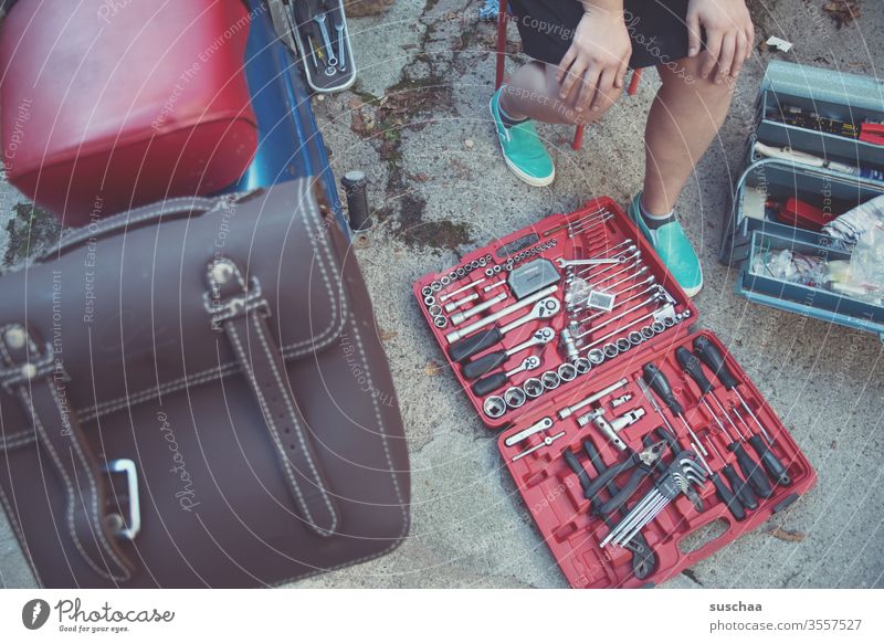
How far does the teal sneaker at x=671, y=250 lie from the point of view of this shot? 71.9in
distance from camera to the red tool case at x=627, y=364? 66.7in
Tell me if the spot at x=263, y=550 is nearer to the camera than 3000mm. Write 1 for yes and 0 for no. 1
